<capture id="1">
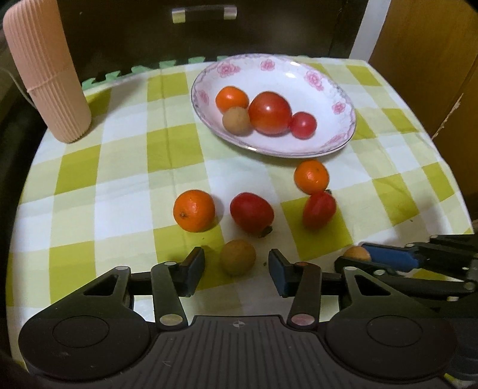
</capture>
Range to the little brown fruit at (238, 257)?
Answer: About 15.4 centimetres.
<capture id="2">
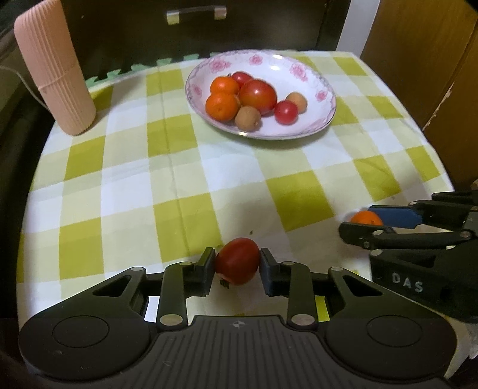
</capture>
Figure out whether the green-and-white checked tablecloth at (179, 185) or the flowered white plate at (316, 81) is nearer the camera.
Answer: The green-and-white checked tablecloth.
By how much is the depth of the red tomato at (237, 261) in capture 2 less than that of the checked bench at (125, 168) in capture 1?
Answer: 6.2 centimetres.
